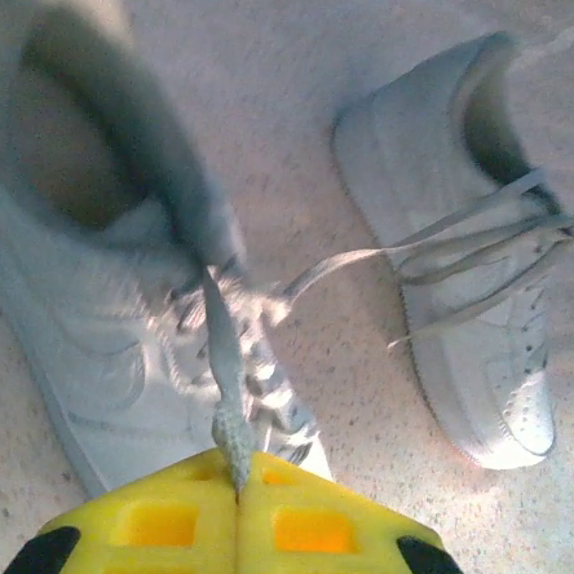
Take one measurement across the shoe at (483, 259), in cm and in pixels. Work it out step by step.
Real span ≈ 26.7 cm
Endpoints: (412, 70), (553, 446)
Apparent span = sqrt((553 - 412)^2 + (446 - 70)^2) = 402 px
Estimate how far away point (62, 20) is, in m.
0.154
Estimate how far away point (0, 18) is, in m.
0.134
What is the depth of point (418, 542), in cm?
6.2
